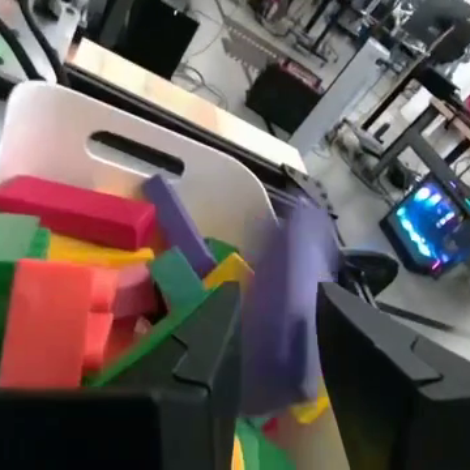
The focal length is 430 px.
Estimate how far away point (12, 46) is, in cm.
29.5
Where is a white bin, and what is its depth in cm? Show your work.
Position in the image: (51, 119)
Endpoints: (3, 131), (271, 207)
Size in pixels = √((271 − 3)² + (207 − 131)²) = 279 px
Physical size ≈ 14.0 cm
Distance = focal length × physical size ÷ size in pixels = 430 × 14.0 ÷ 279 = 21.6 cm
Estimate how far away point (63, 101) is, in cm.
20.2
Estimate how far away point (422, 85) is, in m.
3.572
